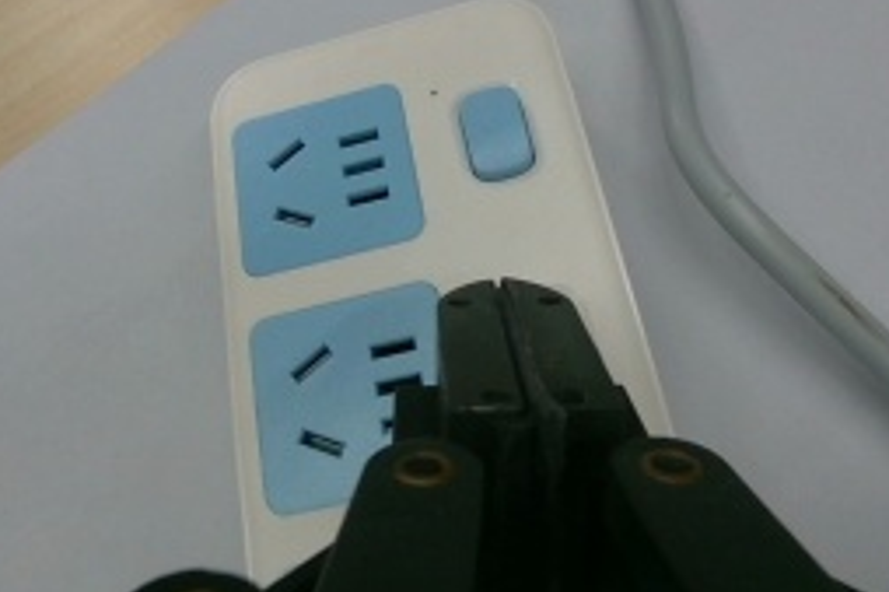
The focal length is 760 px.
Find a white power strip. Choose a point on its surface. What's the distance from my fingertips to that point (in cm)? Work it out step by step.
Where the fingertips would meet: pixel (506, 334), depth ~ 11.2 cm
White power strip: pixel (432, 274), depth ~ 13.2 cm
Ahead = object depth - fingertip depth = 13.2 - 11.2 = 2.0 cm
Right of the fingertips ~ -1.1 cm
Down from the fingertips ~ -0.9 cm
Distance = sqrt(ahead**2 + right**2 + down**2) = sqrt(2.0**2 + (-1.1)**2 + (-0.9)**2) = 2.5 cm
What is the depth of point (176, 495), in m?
0.16
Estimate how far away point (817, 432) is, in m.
0.14
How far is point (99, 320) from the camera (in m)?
0.17
